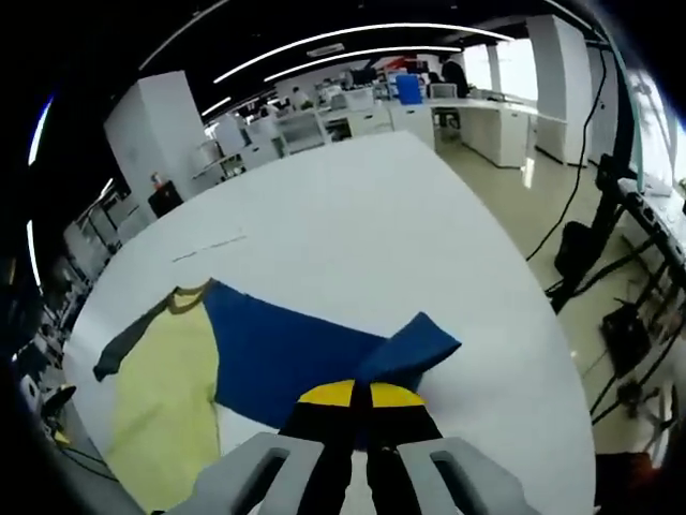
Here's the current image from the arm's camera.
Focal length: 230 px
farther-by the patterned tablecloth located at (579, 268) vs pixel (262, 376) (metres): No patterned tablecloth in this image.
d(pixel (249, 193), the collar located at (191, 295)) (metres): 0.43
the blue sleeve located at (289, 350) depth (metres): 0.23
